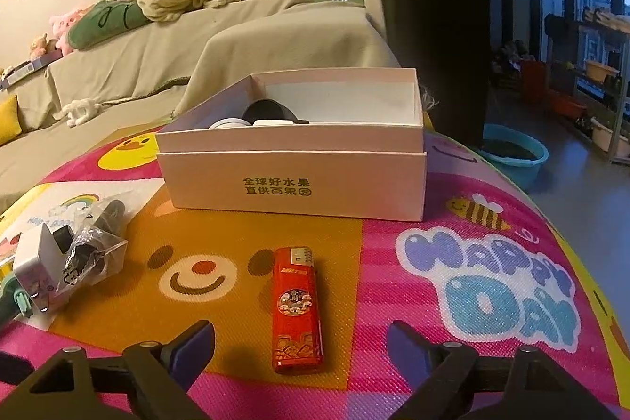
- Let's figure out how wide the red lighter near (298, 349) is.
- 0.9 inches
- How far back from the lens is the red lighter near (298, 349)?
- 6.0 inches
